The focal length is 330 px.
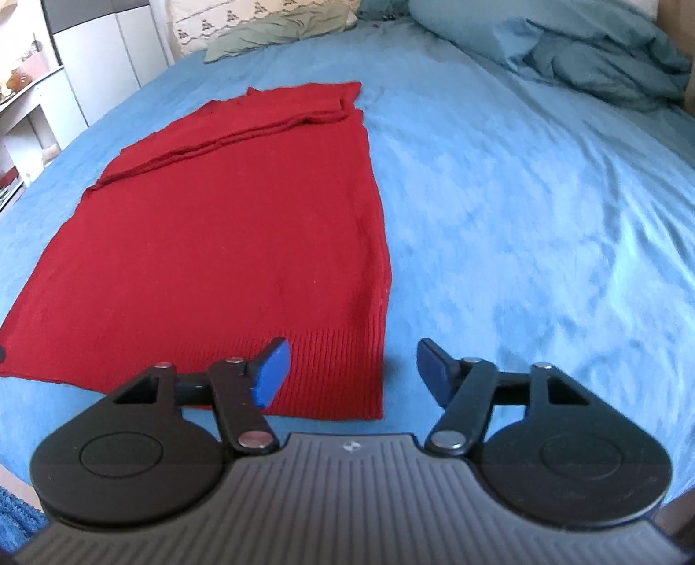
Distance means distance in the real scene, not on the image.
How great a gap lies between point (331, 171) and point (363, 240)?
0.090m

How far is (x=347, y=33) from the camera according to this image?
0.984 m

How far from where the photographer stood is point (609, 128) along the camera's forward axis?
0.891 feet

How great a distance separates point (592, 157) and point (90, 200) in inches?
23.61

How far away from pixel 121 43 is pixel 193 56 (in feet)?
1.373

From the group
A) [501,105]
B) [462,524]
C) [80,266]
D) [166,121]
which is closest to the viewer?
[462,524]

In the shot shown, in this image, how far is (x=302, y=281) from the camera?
0.599 feet

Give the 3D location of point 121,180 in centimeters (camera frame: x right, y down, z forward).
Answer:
(-30.4, -13.4, 34.5)

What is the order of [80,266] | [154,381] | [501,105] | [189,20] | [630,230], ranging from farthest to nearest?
[189,20] > [501,105] > [80,266] > [630,230] > [154,381]

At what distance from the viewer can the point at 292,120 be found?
1.134ft

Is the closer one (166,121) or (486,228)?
(486,228)

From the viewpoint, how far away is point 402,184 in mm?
234

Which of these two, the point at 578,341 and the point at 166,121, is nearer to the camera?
the point at 578,341

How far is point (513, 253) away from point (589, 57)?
468mm

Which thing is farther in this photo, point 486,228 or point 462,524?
point 486,228

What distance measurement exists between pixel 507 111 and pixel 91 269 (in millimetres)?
465

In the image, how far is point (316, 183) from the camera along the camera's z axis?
9.65 inches

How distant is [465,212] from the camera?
0.205 metres

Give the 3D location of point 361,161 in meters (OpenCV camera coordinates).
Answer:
(0.011, -0.101, 0.260)

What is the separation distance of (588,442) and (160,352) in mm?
195

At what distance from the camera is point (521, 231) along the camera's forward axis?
0.187 m

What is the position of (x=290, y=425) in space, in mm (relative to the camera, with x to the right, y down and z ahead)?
(-26, 64, 136)

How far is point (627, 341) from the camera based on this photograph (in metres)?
0.124
